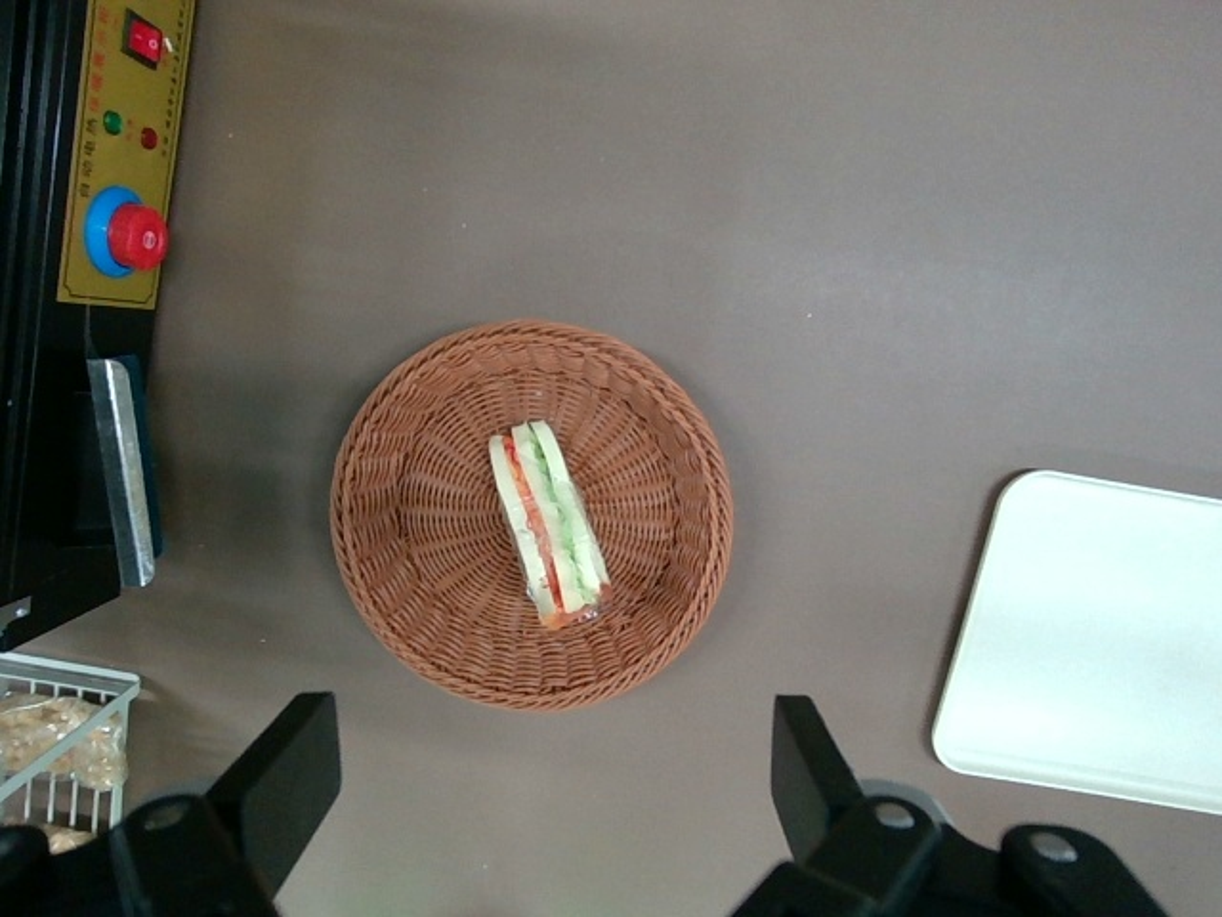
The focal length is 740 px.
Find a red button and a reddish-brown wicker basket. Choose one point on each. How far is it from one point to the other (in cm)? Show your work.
Red button: at (138, 237), depth: about 48.3 cm
Reddish-brown wicker basket: at (421, 553), depth: about 59.0 cm
Offset across the image: about 27.0 cm
Depth offset = 59.0 - 48.3 = 10.7 cm
Distance = sqrt(offset across the image^2 + depth offset^2) = sqrt(27.0^2 + 10.7^2) = 29.0 cm
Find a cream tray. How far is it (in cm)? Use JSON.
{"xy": [1098, 650], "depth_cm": 60.5}
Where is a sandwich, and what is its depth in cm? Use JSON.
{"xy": [548, 526], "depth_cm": 49.6}
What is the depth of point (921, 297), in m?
0.555
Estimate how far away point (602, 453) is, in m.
0.567
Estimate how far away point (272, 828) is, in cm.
11.9
